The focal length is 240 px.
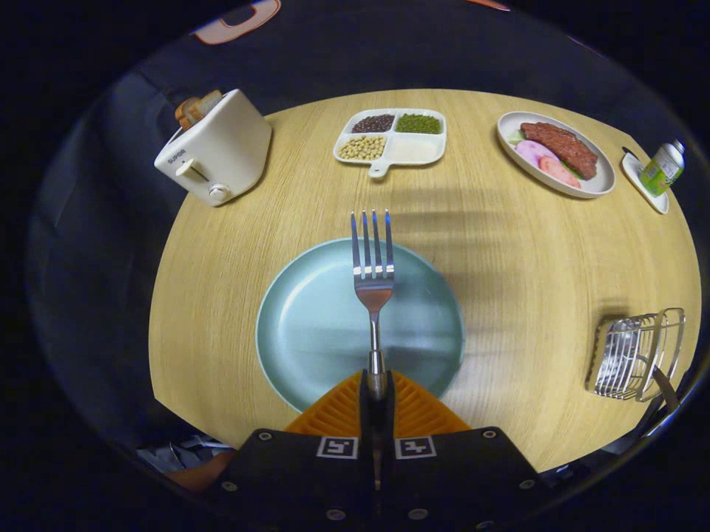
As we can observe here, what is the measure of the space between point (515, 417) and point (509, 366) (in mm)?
71

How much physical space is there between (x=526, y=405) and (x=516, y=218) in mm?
245

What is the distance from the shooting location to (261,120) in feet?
1.255

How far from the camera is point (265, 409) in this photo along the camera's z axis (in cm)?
23.7

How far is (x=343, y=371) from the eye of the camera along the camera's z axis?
226 millimetres

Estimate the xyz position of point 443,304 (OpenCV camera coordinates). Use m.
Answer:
(0.081, 0.040, 0.211)

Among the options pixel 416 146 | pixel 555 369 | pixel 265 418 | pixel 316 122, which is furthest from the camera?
pixel 316 122

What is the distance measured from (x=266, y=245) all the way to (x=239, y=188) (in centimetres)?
14.0

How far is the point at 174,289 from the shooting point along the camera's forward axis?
0.356m

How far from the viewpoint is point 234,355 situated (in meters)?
0.275

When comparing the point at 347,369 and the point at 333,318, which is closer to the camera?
the point at 347,369

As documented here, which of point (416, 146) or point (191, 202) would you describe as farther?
point (191, 202)

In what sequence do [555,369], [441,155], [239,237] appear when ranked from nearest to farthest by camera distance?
[555,369], [441,155], [239,237]

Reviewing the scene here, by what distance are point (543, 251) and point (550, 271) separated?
28 millimetres

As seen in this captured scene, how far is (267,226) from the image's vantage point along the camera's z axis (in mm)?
334

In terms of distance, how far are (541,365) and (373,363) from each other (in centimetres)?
19.0

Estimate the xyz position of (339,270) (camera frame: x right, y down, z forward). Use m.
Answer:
(-0.017, 0.005, 0.262)

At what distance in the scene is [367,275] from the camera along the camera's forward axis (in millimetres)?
152

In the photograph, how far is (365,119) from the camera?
36.5 cm

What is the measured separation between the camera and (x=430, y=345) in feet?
0.683

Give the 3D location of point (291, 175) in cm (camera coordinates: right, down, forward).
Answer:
(-10.6, -17.0, 36.5)

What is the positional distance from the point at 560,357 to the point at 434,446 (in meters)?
0.221
